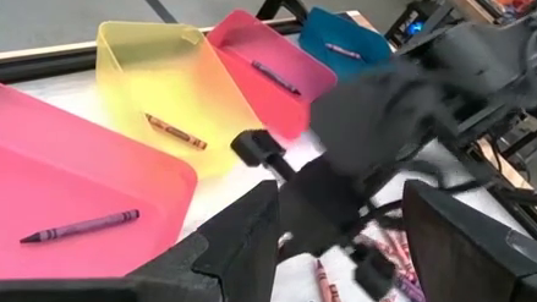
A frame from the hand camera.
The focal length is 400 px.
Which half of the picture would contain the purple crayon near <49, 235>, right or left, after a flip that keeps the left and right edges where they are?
left

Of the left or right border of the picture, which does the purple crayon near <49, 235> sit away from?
right

